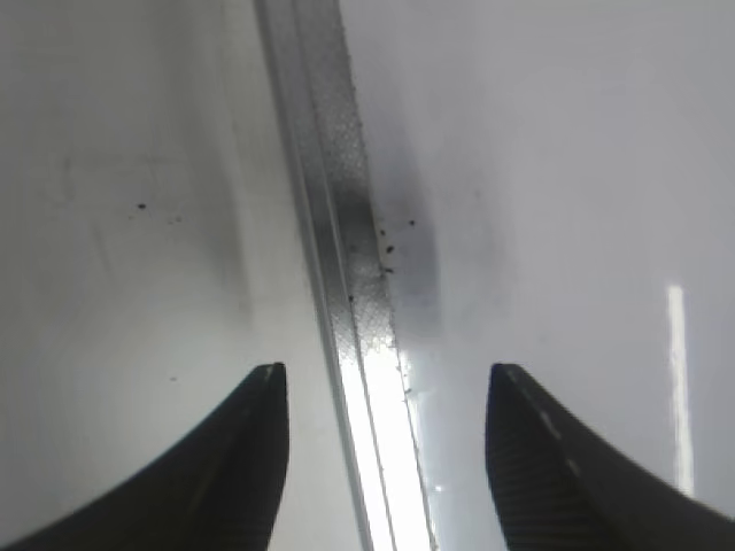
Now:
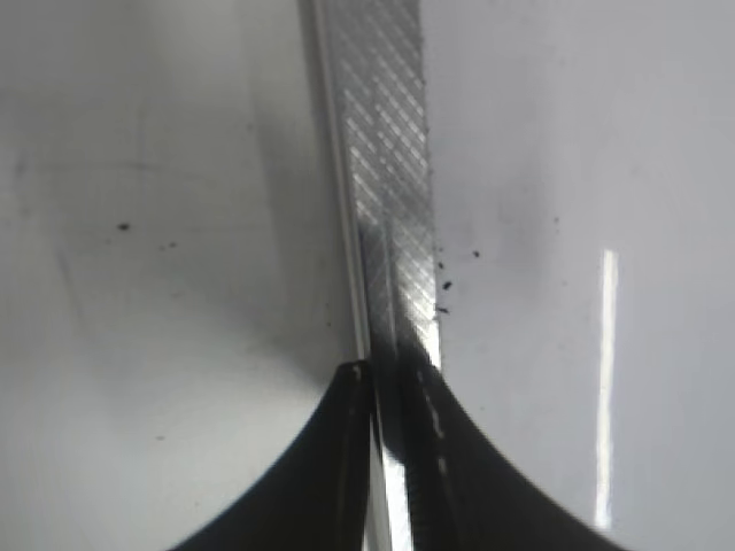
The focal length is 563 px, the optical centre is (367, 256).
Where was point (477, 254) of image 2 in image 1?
[412, 222]
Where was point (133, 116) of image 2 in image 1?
[146, 126]
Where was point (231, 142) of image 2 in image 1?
[216, 142]
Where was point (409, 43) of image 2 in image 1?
[339, 60]
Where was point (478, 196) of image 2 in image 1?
[409, 177]
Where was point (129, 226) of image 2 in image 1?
[145, 206]
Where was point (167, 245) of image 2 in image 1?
[172, 219]
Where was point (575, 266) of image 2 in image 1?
[500, 233]
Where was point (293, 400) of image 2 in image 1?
[274, 345]
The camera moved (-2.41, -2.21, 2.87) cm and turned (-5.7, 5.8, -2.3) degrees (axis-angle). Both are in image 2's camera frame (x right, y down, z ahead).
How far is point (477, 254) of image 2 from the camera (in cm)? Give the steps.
Same point in image 1: (412, 222)
Lens distortion: small
With the camera's turn undone = (412, 222) rotated by (5.7, -5.8, 2.3) degrees = (358, 166)
Shift in x = 358 − 477 = -119 px
Pixels from centre = 358 − 367 = -9 px
Depth = (focal length × move right − pixels from centre × move ahead) ÷ shift = (563 × (-2.41) − (-9) × 2.87) ÷ (-119) = (-1356.83 − (-25.83)) ÷ (-119) = -1331 ÷ (-119) = 11.2 cm
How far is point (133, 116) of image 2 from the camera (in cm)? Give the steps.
Same point in image 1: (146, 126)
Lens distortion: small
With the camera's turn undone = (146, 126) rotated by (5.7, -5.8, 2.3) degrees = (76, 47)
Shift in y = 47 − 116 = -69 px
Pixels from centre = 47 − 256 = -209 px
Depth = (focal length × move down − pixels from centre × move ahead) ÷ shift = (563 × (-2.21) − (-209) × 2.87) ÷ (-69) = (-1244.23 − (-599.83)) ÷ (-69) = -644.4 ÷ (-69) = 9.3 cm
